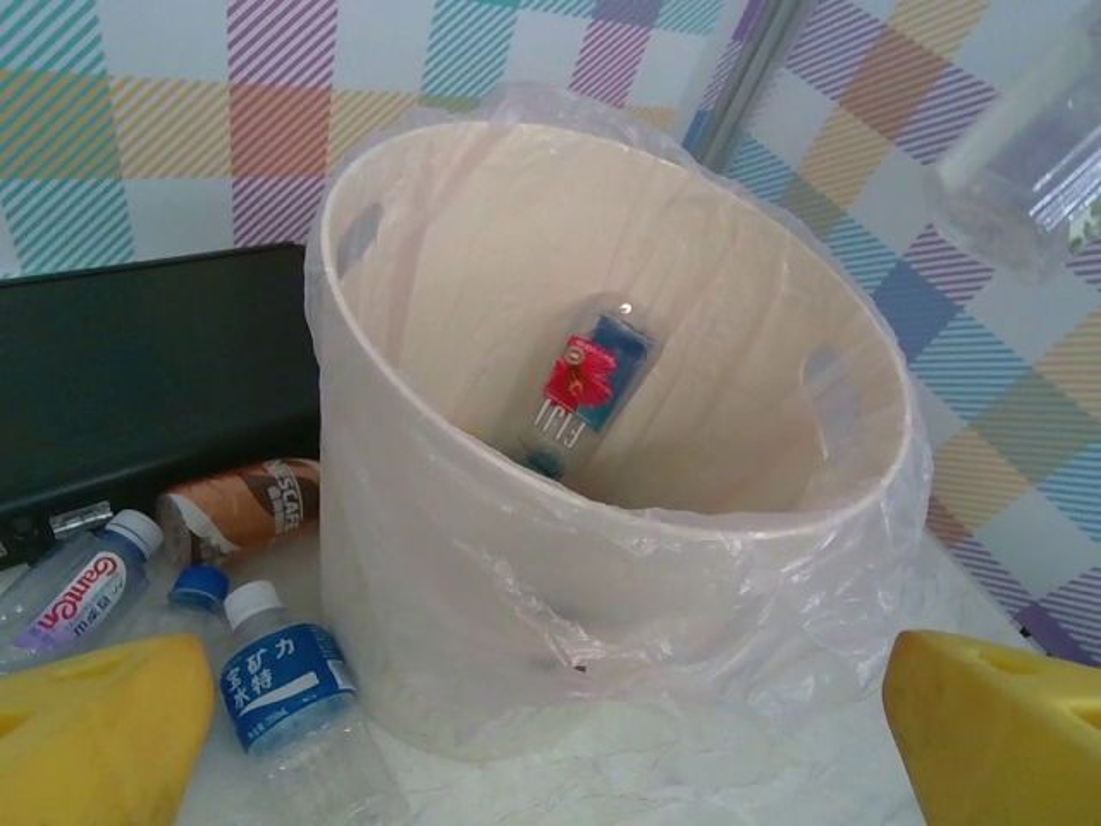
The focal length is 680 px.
How far away does the blue cap seen at 200,584 sit from the point where this was shot? Give it in centimeters.

39.5 cm

To grasp the pink label seen at 86,601, what opening width is needed? Give it in centimeters.

2.6 cm

The blue cap seen at 200,584 from the pink label seen at 86,601, distance? Give it in centimeters.

5.7 cm

